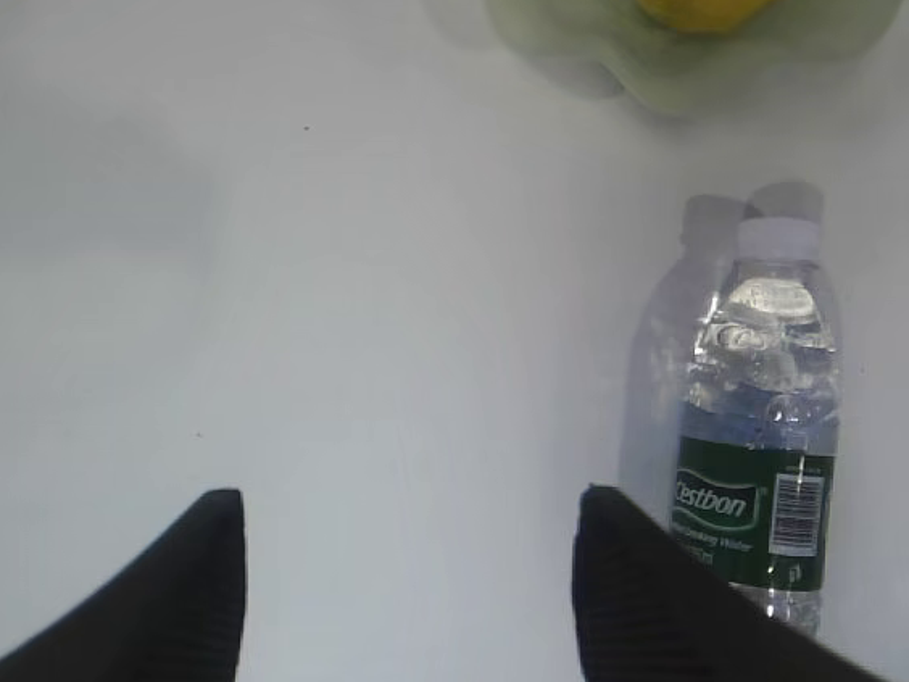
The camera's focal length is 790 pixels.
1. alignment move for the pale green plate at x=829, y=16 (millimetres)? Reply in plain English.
Adjust 194 mm right and 78 mm up.
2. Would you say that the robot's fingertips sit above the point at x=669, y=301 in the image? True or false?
False.
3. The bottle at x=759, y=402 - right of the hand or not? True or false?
true
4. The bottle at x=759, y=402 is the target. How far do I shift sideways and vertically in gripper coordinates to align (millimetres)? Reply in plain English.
It's 141 mm right and 65 mm down in the gripper's frame.
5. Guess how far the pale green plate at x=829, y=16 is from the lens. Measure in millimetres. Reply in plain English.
It's about 364 mm away.
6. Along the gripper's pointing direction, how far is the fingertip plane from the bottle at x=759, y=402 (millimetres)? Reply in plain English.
I'd say 185 mm.
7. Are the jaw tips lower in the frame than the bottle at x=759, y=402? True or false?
True.
